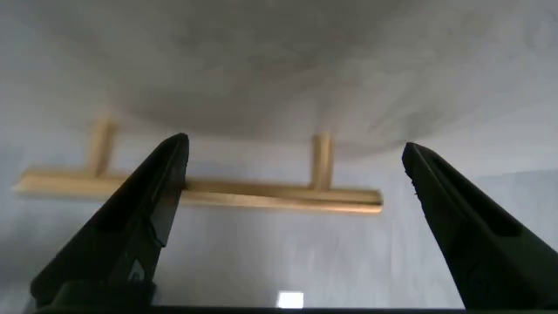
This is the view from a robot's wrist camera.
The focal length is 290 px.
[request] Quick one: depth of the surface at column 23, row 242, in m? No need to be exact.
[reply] I'd estimate 0.49 meters.
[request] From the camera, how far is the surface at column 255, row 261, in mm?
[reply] Roughly 551 millimeters.
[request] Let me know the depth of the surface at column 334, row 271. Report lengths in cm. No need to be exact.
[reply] Depth: 57 centimeters.
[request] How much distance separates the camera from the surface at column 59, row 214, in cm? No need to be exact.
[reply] That's 50 centimeters.
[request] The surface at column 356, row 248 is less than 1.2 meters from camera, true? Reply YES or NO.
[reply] YES
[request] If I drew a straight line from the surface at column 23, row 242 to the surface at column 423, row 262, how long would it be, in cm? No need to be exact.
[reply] Around 75 centimeters.
